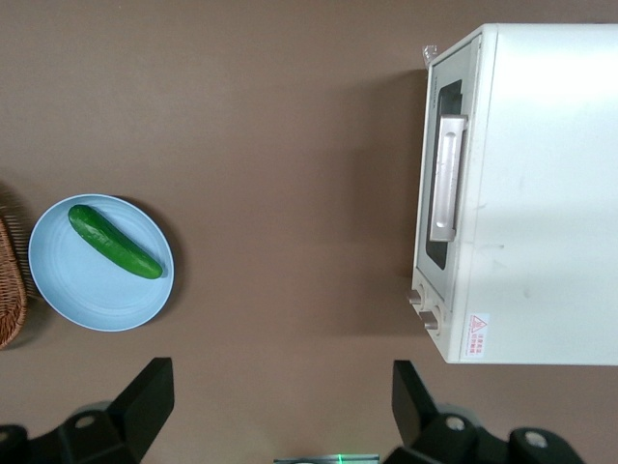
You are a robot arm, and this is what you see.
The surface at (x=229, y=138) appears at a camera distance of 561 millimeters.
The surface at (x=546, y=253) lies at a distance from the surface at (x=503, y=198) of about 79 millimeters.
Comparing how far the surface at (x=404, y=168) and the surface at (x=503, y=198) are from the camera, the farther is the surface at (x=404, y=168).
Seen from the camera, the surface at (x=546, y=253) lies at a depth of 393 millimeters.
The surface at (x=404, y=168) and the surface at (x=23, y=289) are 619 millimeters apart.
